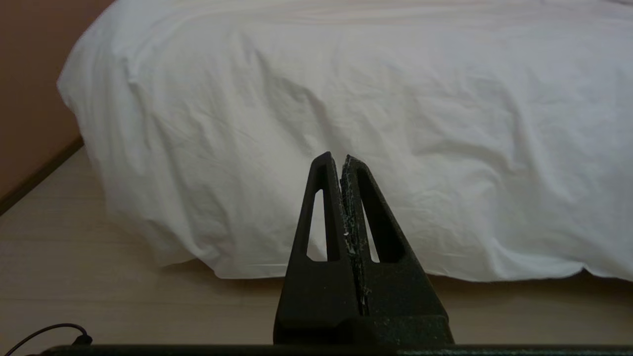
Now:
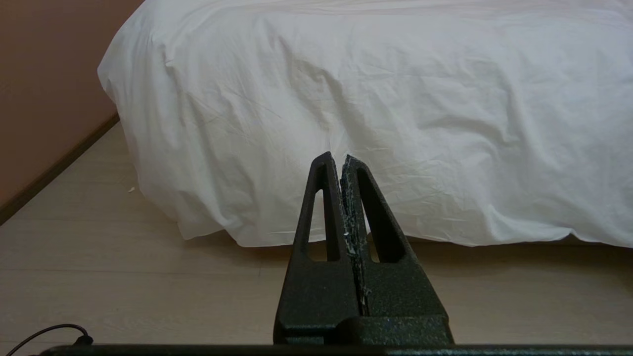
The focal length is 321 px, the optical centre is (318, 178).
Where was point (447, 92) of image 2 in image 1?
[445, 114]
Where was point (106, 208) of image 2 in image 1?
[80, 227]
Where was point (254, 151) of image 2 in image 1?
[228, 178]
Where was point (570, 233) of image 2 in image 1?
[583, 268]
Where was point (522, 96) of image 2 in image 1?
[531, 119]
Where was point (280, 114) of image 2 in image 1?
[257, 138]
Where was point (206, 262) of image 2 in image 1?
[184, 290]
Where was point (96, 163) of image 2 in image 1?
[73, 176]
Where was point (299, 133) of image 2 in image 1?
[278, 159]
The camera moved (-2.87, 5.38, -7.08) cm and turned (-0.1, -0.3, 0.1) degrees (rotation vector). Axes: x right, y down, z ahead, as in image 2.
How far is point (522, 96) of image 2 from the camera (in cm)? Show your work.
Match in image 1: (531, 119)
Lens distortion: small
Corrected for the turn = (531, 119) rotated by (0.1, 0.3, -0.1) degrees = (533, 118)
Parallax in y = 118 − 96 = 22 px
Pixels from centre = 118 − 178 = -60 px
Depth = (focal length × move down − pixels from centre × move ahead) / parallax = (321 × 5.38 − (-60) × (-7.08)) / 22 = (1726.98 − 424.8) / 22 = 1302.18 / 22 = 59.2 cm
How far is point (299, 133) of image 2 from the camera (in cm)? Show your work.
Match in image 1: (278, 159)
Lens distortion: small
Corrected for the turn = (278, 159) rotated by (0.1, 0.3, -0.1) degrees = (280, 159)
Parallax in y = 159 − 133 = 26 px
Pixels from centre = 159 − 178 = -19 px
Depth = (focal length × move down − pixels from centre × move ahead) / parallax = (321 × 5.38 − (-19) × (-7.08)) / 26 = (1726.98 − 134.52) / 26 = 1592.46 / 26 = 61.2 cm
